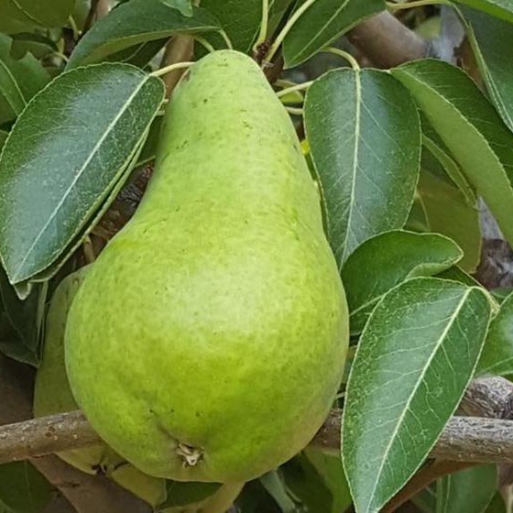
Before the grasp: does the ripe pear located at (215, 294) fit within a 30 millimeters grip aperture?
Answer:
No
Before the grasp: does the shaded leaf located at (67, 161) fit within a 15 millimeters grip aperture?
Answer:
No
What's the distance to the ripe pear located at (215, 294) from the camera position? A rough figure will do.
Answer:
468 millimeters
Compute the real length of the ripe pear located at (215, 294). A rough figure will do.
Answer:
109 millimeters
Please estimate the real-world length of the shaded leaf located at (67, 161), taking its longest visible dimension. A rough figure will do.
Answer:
65 millimeters
